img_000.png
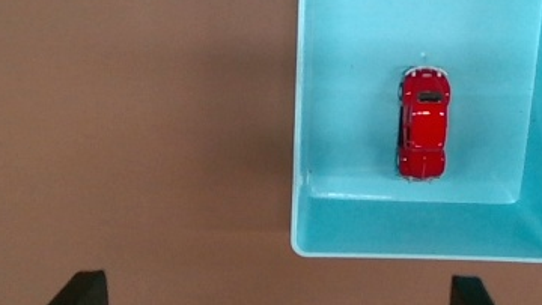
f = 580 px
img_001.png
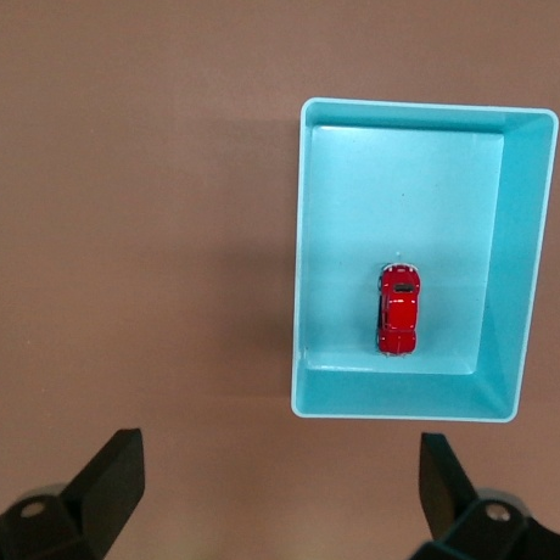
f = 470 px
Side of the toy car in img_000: right.
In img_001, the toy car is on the right.
